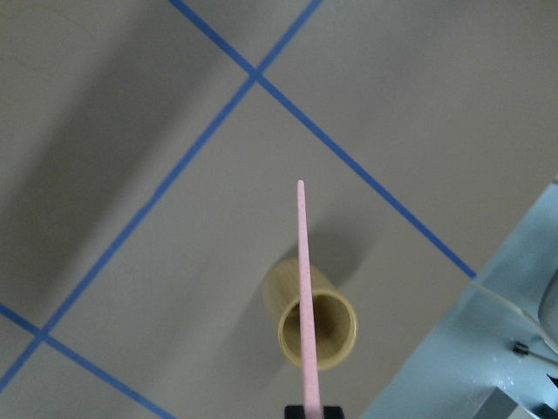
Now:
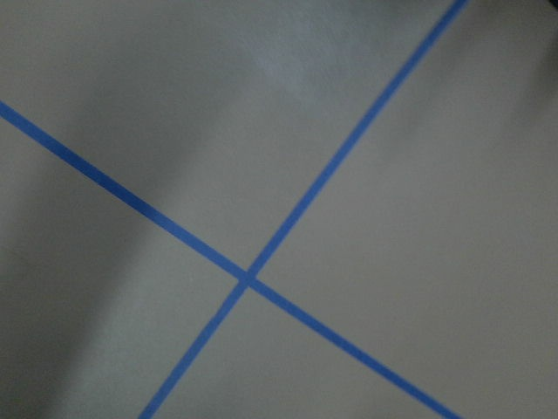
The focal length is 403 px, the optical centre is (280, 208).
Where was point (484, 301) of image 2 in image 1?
[440, 121]
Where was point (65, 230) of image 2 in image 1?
[125, 18]
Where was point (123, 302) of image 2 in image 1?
[164, 80]
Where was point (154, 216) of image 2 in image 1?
[190, 17]
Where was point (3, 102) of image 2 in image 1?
out of view
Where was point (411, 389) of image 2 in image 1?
[378, 184]
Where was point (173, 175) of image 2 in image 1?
out of view
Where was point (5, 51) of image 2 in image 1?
out of view
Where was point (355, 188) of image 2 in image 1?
[344, 15]
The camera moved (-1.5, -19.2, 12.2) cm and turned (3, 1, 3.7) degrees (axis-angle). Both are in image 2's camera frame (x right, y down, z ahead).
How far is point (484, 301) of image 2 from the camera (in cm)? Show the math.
Same point in image 1: (440, 121)
Lens distortion: small
Corrected for the turn = (440, 121) rotated by (-3, -1, -3.7) degrees = (425, 134)
Shift in y = 134 - 301 = -167 px
Pixels from centre = 134 - 208 = -74 px
Depth = (focal length * move down - pixels from centre * move ahead) / shift = (403 * (-19.2) - (-74) * 12.2) / (-167) = (-7737.6 - (-902.8)) / (-167) = -6834.8 / (-167) = 40.9 cm
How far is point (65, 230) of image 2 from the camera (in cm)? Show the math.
Same point in image 1: (125, 18)
Lens distortion: small
Corrected for the turn = (125, 18) rotated by (-3, -1, -3.7) degrees = (109, 52)
Shift in y = 52 - 230 = -178 px
Pixels from centre = 52 - 208 = -156 px
Depth = (focal length * move down - pixels from centre * move ahead) / shift = (403 * (-19.2) - (-156) * 12.2) / (-178) = (-7737.6 - (-1903.2)) / (-178) = -5834.4 / (-178) = 32.8 cm
